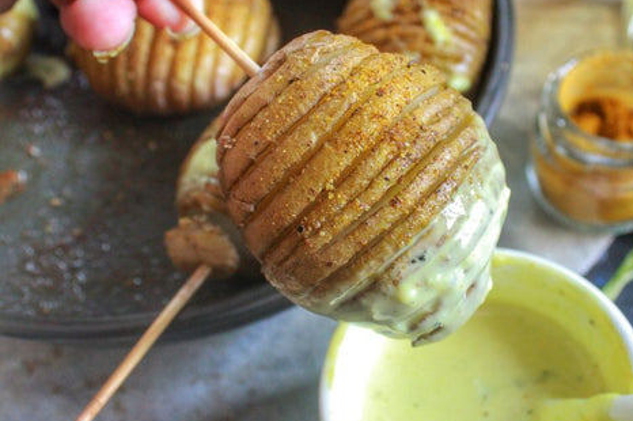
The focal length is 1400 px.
the hasselback potato at (364, 186) depth estimate = 0.296 meters
the glass jar of turmeric at (606, 140) z distance from camera = 0.399 meters
depth reading for the spot at pixel (94, 253) = 0.423 meters
distance from camera to the spot at pixel (378, 368) = 0.362 meters
